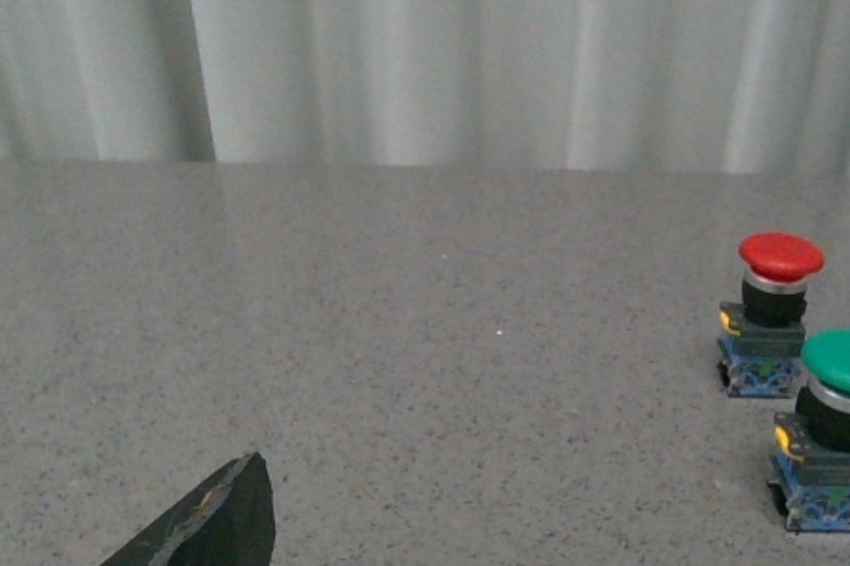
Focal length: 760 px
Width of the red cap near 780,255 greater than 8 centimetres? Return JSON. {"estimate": false}
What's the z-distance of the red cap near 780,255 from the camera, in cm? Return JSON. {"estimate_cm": 34.6}
